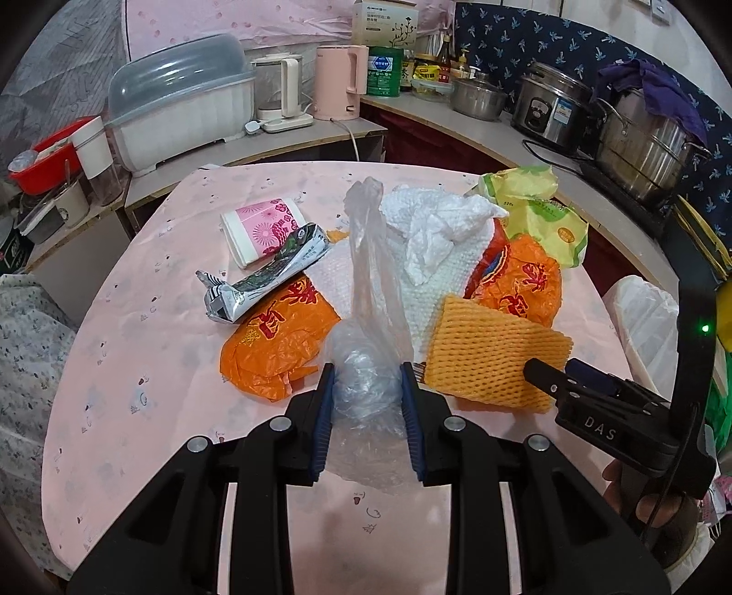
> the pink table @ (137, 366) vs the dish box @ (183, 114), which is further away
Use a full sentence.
In terms of distance to the camera, between the pink table @ (137, 366) and the dish box @ (183, 114) the larger belongs to the dish box.
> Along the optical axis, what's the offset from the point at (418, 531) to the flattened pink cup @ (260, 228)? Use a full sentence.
Relative to the camera, the flattened pink cup @ (260, 228) is deeper than the point at (418, 531) by 13.3 cm.
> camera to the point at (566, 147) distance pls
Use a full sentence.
The estimated depth of the point at (566, 147) from the camera is 61.5 cm.
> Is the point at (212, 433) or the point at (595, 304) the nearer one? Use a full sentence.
Of the point at (212, 433) and the point at (595, 304), the camera is closer to the point at (212, 433).
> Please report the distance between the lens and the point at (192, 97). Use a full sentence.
From the look of it, the point at (192, 97) is 42.7 cm from the camera.
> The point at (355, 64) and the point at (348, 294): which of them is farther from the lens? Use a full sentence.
Between the point at (355, 64) and the point at (348, 294), the object deeper in the scene is the point at (355, 64).
